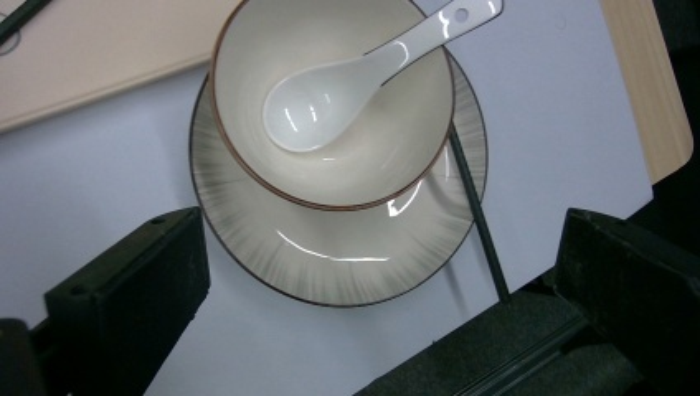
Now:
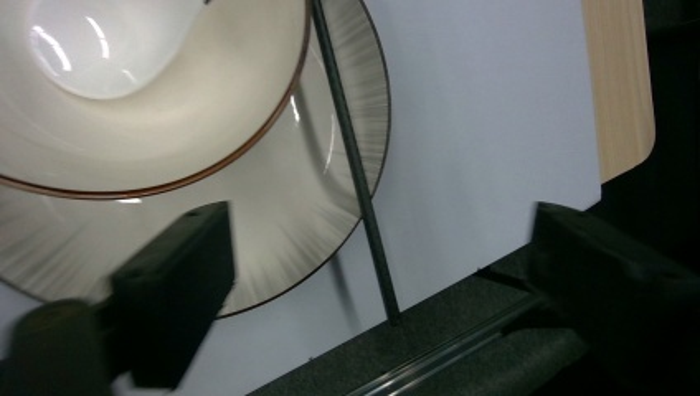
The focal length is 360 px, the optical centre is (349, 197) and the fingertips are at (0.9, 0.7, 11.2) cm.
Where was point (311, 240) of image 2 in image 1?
[436, 242]
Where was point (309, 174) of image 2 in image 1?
[428, 194]
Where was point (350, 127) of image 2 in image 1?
[463, 157]
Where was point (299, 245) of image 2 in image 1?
[428, 247]
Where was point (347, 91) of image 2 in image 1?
[457, 132]
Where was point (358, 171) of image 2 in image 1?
[470, 186]
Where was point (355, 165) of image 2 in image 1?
[467, 182]
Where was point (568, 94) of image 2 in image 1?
[612, 114]
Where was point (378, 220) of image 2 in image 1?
[486, 218]
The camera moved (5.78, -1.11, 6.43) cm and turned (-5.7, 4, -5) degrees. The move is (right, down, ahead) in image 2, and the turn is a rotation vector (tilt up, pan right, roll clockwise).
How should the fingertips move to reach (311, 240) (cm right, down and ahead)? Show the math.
Same point in image 1: (436, 242)
Lens distortion: small
Corrected for the turn = (436, 242) rotated by (5.7, -4, 5) degrees = (407, 212)
Parallax in x = 407 − 311 = 96 px
Pixels from centre = 407 − 349 = 58 px
Depth = (focal length × move right − pixels from centre × move ahead) ÷ parallax = (360 × 5.78 − 58 × 6.43) ÷ 96 = (2080.8 − 372.94) ÷ 96 = 1707.86 ÷ 96 = 17.8 cm
Right of the camera = (x − centre x) × depth ÷ focal length = (311 − 349) × 17.8 ÷ 360 = -1.9 cm
Down from the camera = (y − centre y) × depth ÷ focal length = (240 − 197) × 17.8 ÷ 360 = 2.1 cm
From the fingertips = (right, down, depth) − fingertips = (-1.9, 2.1, 17.8) − (0.9, 0.7, 11.2) = (-2.8, 1.4, 6.6) cm
Between the fingers? no
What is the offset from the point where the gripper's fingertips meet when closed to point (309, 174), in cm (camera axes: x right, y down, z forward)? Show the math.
Same point in image 1: (428, 194)
Lens distortion: small
Corrected for the turn = (428, 194) rotated by (5.7, -4, 5) degrees = (404, 164)
Parallax in x = 404 − 309 = 95 px
Pixels from centre = 404 − 349 = 55 px
Depth = (focal length × move right − pixels from centre × move ahead) ÷ parallax = (360 × 5.78 − 55 × 6.43) ÷ 95 = (2080.8 − 353.65) ÷ 95 = 1727.15 ÷ 95 = 18.2 cm
Right of the camera = (x − centre x) × depth ÷ focal length = (309 − 349) × 18.2 ÷ 360 = -2.0 cm
Down from the camera = (y − centre y) × depth ÷ focal length = (174 − 197) × 18.2 ÷ 360 = -1.2 cm
From the fingertips = (right, down, depth) − fingertips = (-2.0, -1.2, 18.2) − (0.9, 0.7, 11.2) = (-2.9, -1.9, 7.0) cm
Between the fingers? no
